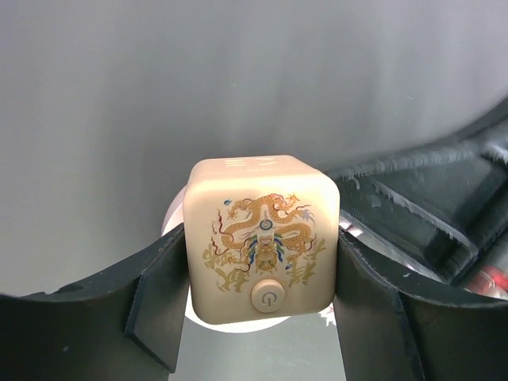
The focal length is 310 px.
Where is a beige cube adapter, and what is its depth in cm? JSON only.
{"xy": [262, 213], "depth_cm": 11.1}
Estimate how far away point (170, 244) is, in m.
0.114
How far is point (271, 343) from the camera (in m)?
0.224
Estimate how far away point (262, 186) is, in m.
0.109
